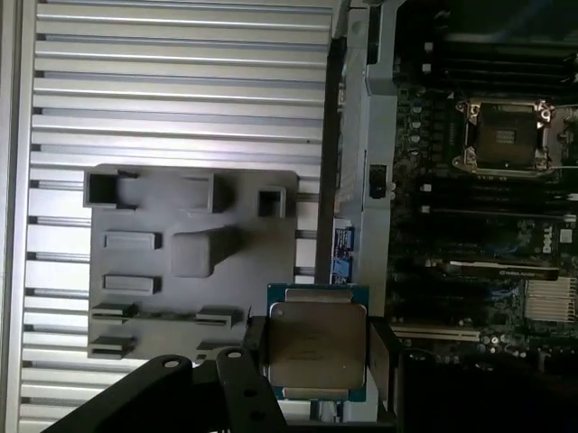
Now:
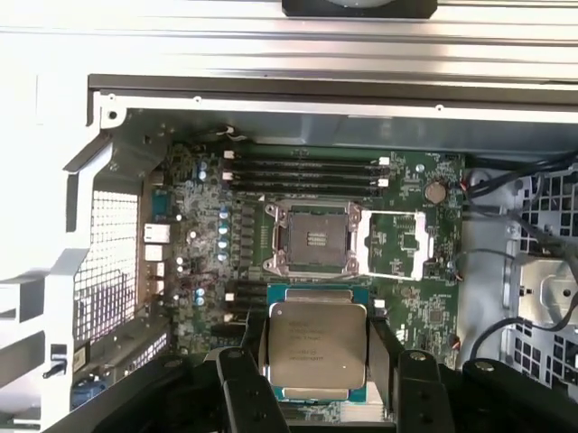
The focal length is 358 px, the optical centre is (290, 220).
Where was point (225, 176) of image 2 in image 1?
[424, 67]
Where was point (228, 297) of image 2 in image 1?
[426, 187]
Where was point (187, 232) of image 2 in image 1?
hidden
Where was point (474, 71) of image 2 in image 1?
out of view
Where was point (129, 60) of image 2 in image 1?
out of view
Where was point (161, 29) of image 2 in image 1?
out of view
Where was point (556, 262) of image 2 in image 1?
out of view
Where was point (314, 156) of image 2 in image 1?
[509, 54]
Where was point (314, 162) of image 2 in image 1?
[508, 60]
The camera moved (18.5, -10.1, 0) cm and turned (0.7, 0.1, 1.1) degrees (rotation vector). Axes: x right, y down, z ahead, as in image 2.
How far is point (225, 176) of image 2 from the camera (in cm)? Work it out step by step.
Match in image 1: (424, 67)
Lens distortion: small
Without the rotation = (424, 67) rotated by (-0.7, -0.1, -1.1) degrees = (420, 70)
Shift in x = 420 - 225 = 195 px
Pixels from centre = 420 - 290 = 130 px
Depth = (focal length * move right - pixels from centre * move ahead) / shift = (358 * 18.5 - 130 * 0) / 195 = (6623 - 0) / 195 = 6623 / 195 = 34.0 cm
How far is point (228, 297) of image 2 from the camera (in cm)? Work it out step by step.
Match in image 1: (426, 187)
Lens distortion: small
Without the rotation = (426, 187) rotated by (-0.7, -0.1, -1.1) degrees = (425, 189)
Shift in x = 425 - 228 = 197 px
Pixels from centre = 425 - 290 = 135 px
Depth = (focal length * move right - pixels from centre * move ahead) / shift = (358 * 18.5 - 135 * 0) / 197 = (6623 - 0) / 197 = 6623 / 197 = 33.6 cm
